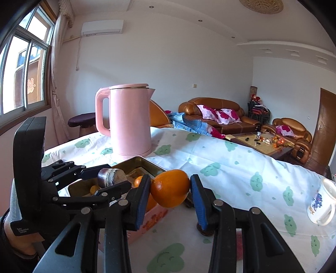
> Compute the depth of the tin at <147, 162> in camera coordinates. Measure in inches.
12.3 inches or so.
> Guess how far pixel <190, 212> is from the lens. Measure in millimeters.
Depth: 226 millimeters.
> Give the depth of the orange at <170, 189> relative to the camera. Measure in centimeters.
10.7 centimeters.
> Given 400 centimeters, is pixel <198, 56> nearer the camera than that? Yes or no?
yes
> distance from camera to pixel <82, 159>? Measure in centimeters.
That's 35.8 centimeters.
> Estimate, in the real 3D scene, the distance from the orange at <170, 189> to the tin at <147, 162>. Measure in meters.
Around 0.212 meters.
